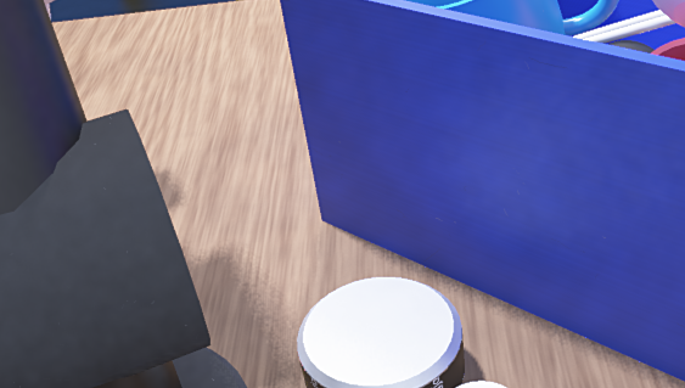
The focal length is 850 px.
Compute the depth of point (469, 241) in camera coordinates. [mm] Just the number. 478
What's the camera depth reading for point (516, 315)? [mm] Just the number. 475
How much further away from here is point (346, 240) than the can @ (381, 354)? [mm] Just the number. 133
What is the distance between the camera and point (72, 215)? [mm] Just the number. 297
Compute the depth of point (379, 52) in camera coordinates. [mm] Just the number. 447
Check which of point (376, 146) and point (201, 156) is farther from the camera. point (201, 156)
